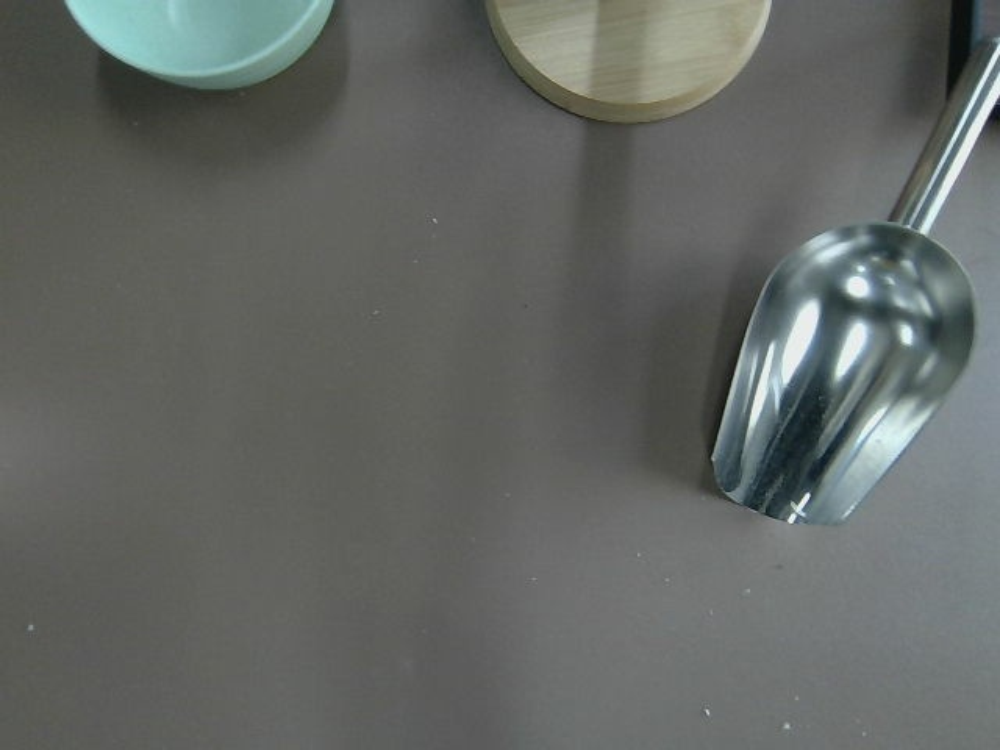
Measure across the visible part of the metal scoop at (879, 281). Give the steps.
Physical size ~ 8.6 cm
Edge pixels: (822, 234), (969, 355)
Apparent size = sqrt((969 - 822)**2 + (355 - 234)**2) = 190 px
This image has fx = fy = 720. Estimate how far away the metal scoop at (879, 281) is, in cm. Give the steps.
Distance = focal length * physical size / apparent size = 720 * 8.6 / 190 = 32.6 cm
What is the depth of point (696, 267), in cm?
37.3
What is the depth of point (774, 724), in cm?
35.7
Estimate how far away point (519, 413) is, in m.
0.370
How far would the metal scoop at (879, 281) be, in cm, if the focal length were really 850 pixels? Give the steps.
Distance = focal length * physical size / apparent size = 850 * 8.6 / 190 = 38.5 cm
